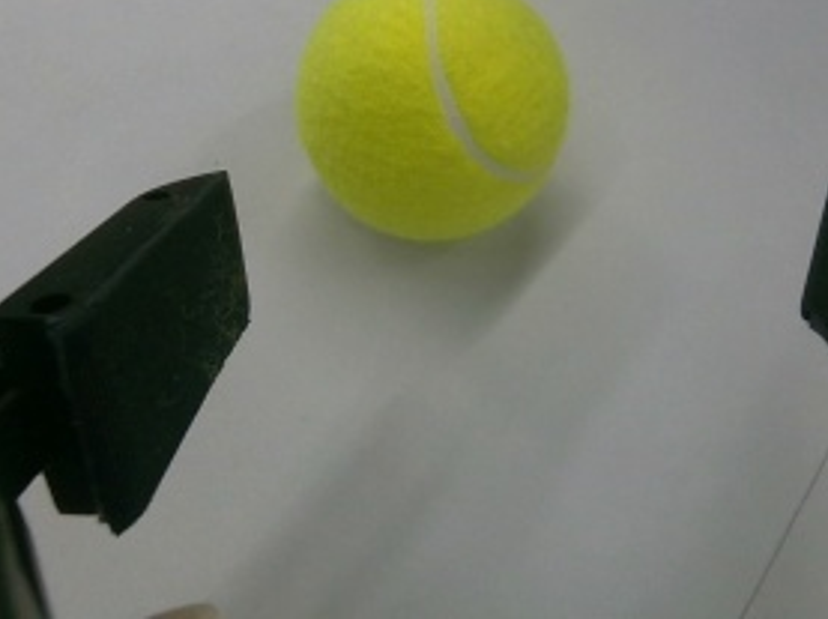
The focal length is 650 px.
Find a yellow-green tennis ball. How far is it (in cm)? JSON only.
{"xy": [434, 79], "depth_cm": 12.9}
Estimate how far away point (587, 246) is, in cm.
18.2
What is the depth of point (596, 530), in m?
0.14
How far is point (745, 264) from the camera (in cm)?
18.3
